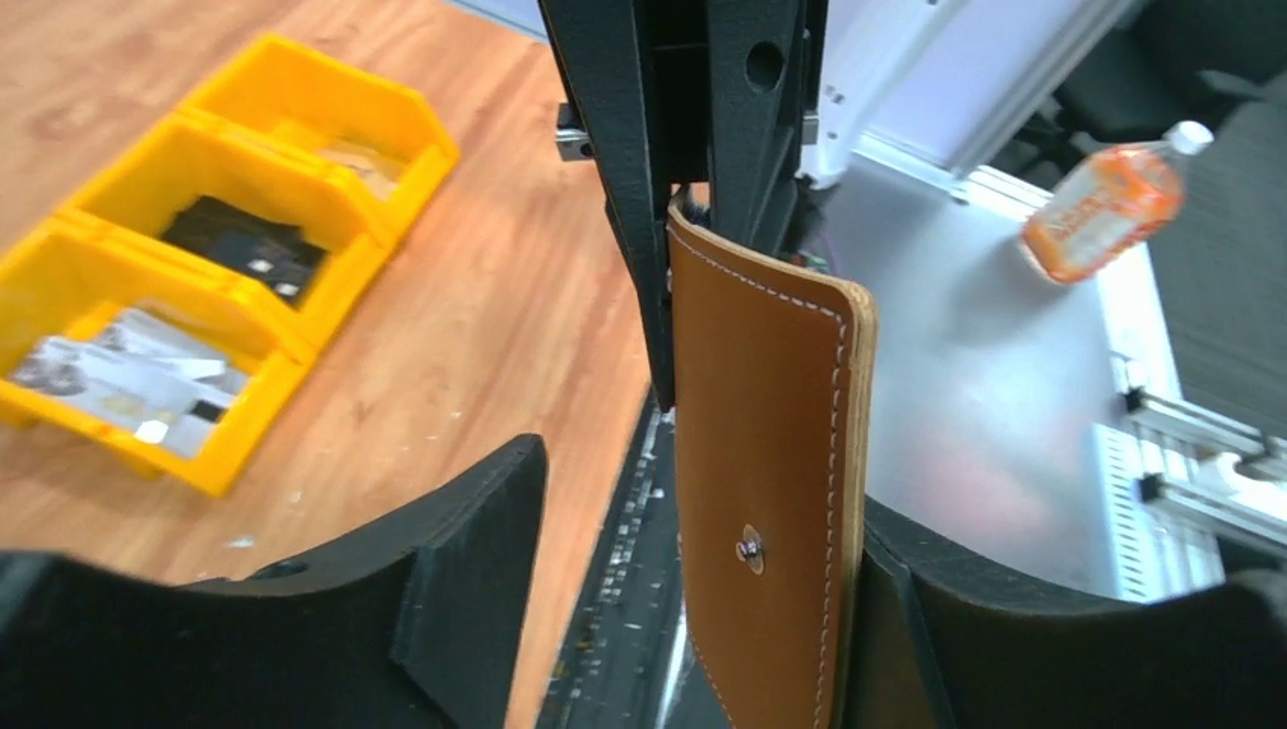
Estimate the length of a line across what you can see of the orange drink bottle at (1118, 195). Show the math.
Physical span ≈ 10.8 cm
Opposite edges: (1091, 155), (1147, 236)
Span in the image = √((1147 − 1091)² + (236 − 155)²) = 98 px
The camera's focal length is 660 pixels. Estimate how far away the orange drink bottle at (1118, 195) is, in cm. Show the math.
Depth = focal length × physical span ÷ span in the image = 660 × 10.8 ÷ 98 = 72.7 cm
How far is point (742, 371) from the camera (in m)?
0.11
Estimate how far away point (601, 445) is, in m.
0.54
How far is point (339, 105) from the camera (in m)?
0.59
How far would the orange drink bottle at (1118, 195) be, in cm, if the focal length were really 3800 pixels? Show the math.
Depth = focal length × physical span ÷ span in the image = 3800 × 10.8 ÷ 98 = 418.8 cm
